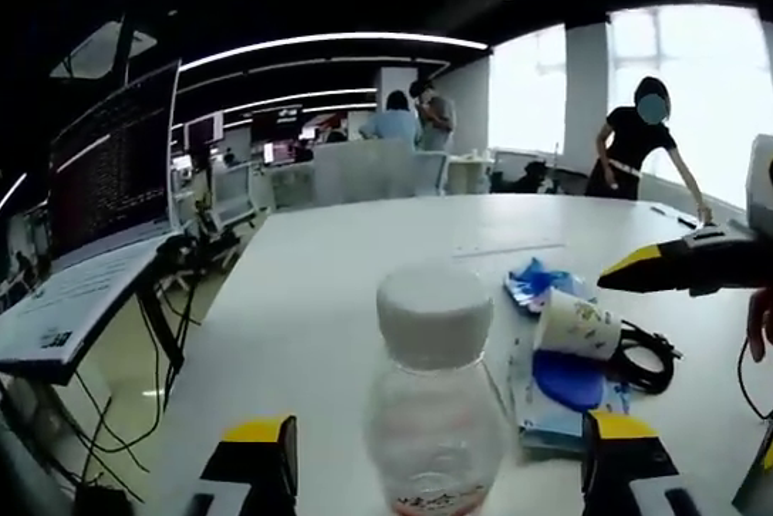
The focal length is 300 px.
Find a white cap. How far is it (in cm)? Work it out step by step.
Pixel: (434, 307)
Edge pixels: (378, 316), (490, 316)
Span in the image = 490 - 378 = 112 px
Actual span ≈ 2.8 cm
Distance = focal length × actual span / span in the image = 300 × 2.8 / 112 = 7.5 cm
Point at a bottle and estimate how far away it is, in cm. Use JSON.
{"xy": [434, 418], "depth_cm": 8.2}
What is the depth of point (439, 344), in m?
0.072
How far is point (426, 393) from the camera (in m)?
0.081
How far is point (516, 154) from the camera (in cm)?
279.4
